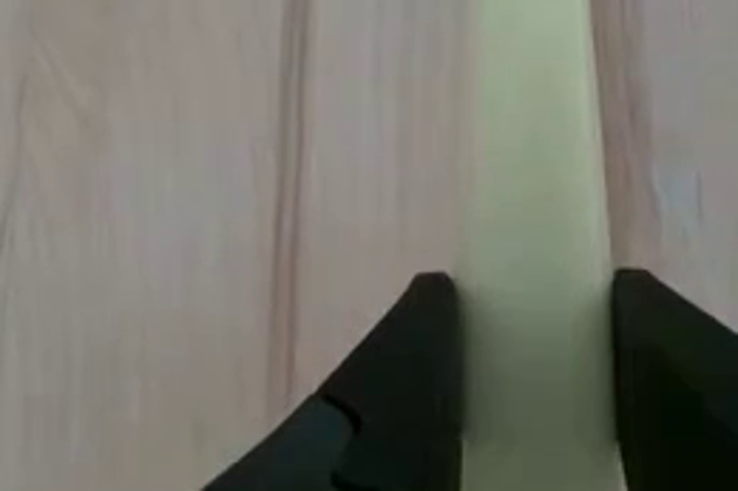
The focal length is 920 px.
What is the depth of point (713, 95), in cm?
18.0
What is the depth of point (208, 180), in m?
0.167
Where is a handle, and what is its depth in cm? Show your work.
Pixel: (535, 265)
Edges: (469, 170), (603, 170)
Apparent size = 603 - 469 = 134 px
Physical size ~ 1.5 cm
Distance from the camera = focal length * physical size / apparent size = 920 * 1.5 / 134 = 10.3 cm
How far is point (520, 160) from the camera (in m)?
0.100
